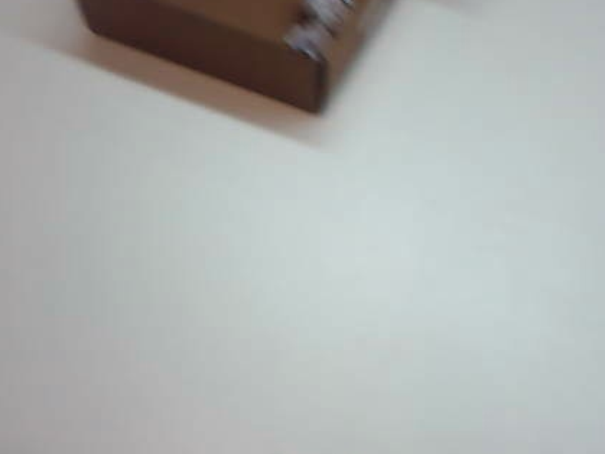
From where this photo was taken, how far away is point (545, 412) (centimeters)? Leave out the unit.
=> 39.0
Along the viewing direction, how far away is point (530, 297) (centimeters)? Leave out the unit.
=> 43.1
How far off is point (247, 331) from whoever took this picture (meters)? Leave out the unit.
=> 0.424
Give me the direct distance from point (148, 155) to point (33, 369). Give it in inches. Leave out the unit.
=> 6.7
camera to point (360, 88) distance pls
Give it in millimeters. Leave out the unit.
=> 535
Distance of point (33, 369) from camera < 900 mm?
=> yes
